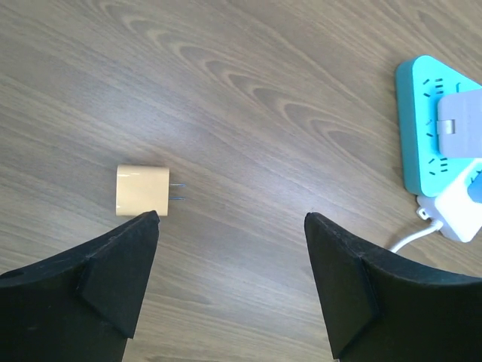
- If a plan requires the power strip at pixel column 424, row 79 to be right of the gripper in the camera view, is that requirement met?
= yes
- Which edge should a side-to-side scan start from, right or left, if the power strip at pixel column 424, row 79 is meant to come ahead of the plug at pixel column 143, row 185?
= right
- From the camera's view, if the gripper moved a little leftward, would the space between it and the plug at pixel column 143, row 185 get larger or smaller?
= smaller
